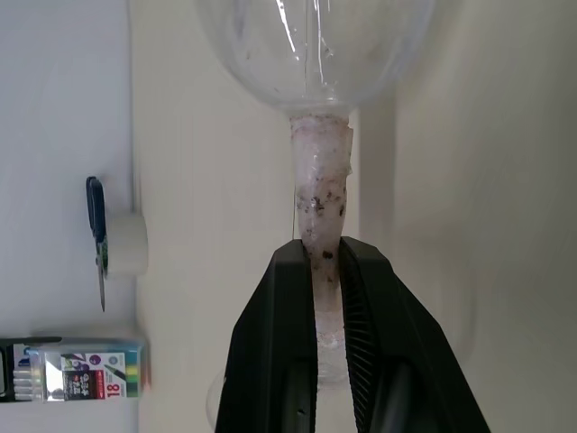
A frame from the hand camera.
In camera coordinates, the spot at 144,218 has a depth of 19.3 in.
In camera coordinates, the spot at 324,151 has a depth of 3.4 in.
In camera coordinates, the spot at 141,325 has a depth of 21.4 in.
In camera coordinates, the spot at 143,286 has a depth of 20.4 in.
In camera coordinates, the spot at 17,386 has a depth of 18.6 in.
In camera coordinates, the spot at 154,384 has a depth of 19.3 in.
